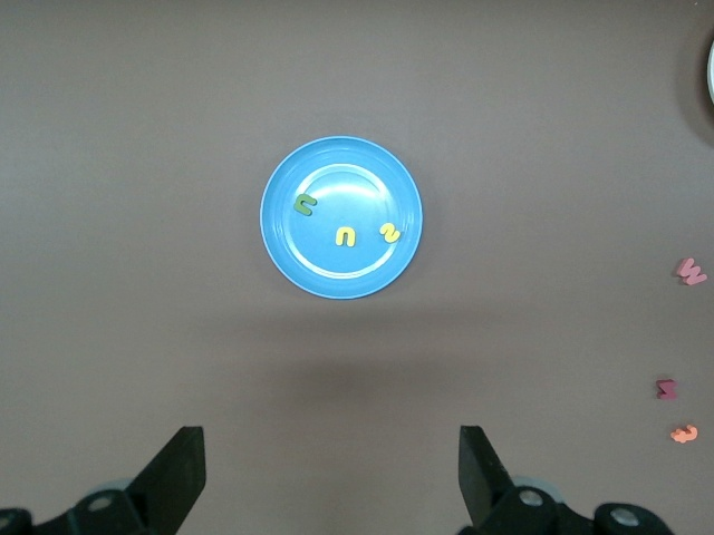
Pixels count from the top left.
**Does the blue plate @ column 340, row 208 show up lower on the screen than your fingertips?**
Nope

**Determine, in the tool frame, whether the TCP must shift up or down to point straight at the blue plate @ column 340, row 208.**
Up

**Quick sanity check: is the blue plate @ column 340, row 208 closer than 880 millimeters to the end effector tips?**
Yep

